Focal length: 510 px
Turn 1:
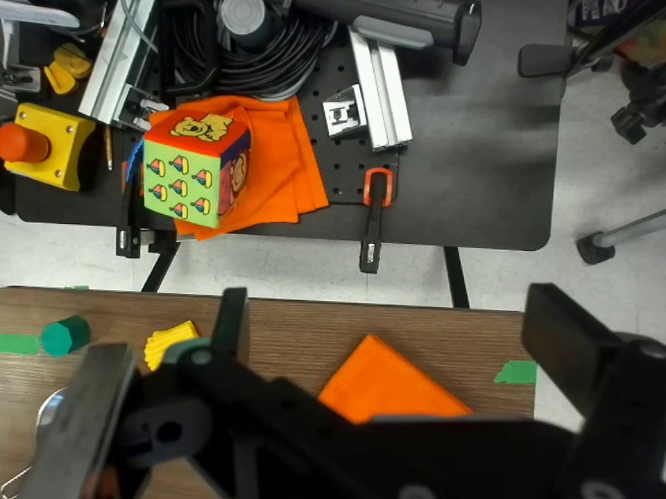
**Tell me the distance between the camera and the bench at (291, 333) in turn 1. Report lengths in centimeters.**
Approx. 57.9 cm

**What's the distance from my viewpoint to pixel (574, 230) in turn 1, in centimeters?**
Approx. 121.2 cm

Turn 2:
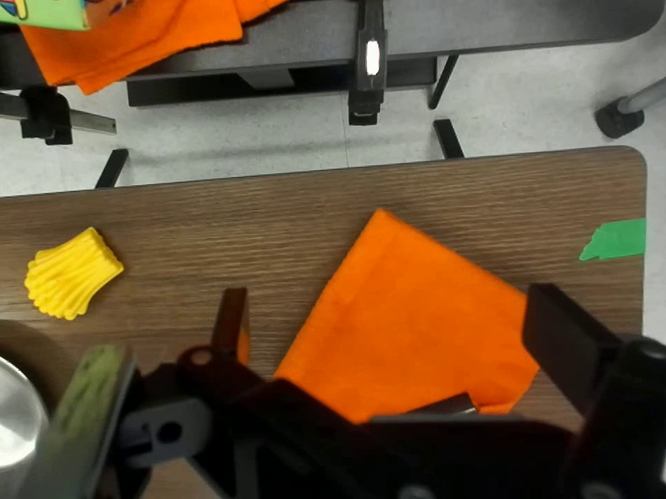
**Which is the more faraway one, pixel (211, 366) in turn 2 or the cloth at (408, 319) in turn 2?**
The cloth at (408, 319) in turn 2

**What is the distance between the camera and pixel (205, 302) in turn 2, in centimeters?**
Approx. 37.5 cm

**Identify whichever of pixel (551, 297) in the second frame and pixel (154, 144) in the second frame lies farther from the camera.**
Pixel (154, 144) in the second frame

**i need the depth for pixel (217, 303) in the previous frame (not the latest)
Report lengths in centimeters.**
Approx. 58.7 cm

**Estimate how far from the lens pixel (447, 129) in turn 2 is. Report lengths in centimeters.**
Approx. 99.6 cm

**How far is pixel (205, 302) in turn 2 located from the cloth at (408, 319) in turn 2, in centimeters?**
Approx. 14.9 cm

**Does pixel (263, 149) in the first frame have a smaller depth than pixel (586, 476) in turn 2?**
No

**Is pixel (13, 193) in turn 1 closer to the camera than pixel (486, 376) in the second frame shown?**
No

